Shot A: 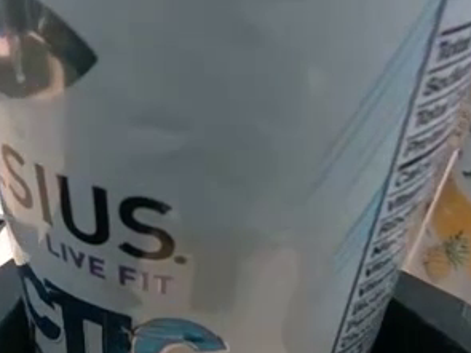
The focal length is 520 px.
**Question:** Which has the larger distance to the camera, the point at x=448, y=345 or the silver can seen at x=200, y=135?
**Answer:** the point at x=448, y=345

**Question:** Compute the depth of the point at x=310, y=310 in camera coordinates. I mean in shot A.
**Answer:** about 6.2 cm

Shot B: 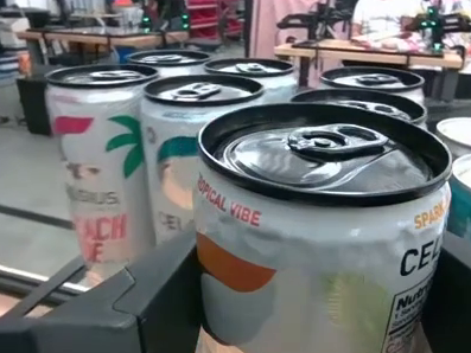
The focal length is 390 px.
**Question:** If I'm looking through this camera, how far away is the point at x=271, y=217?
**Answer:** about 6.9 cm

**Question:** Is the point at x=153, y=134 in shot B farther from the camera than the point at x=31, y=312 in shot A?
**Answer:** yes

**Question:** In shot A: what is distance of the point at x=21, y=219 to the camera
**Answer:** about 5.9 cm

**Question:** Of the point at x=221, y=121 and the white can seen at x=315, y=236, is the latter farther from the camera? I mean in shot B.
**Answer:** no

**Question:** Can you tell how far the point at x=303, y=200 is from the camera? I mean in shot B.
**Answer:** about 6.7 cm

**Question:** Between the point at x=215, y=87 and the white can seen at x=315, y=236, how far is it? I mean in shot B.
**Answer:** about 12.3 cm

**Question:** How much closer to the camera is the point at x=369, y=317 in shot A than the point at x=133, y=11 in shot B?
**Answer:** 328.5 cm

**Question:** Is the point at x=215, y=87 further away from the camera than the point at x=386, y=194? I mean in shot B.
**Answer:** yes

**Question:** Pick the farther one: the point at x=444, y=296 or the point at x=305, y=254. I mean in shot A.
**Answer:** the point at x=444, y=296

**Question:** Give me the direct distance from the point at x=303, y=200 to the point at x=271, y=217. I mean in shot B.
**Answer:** about 0.7 cm

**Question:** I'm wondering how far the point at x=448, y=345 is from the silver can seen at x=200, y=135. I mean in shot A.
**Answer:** about 4.6 cm

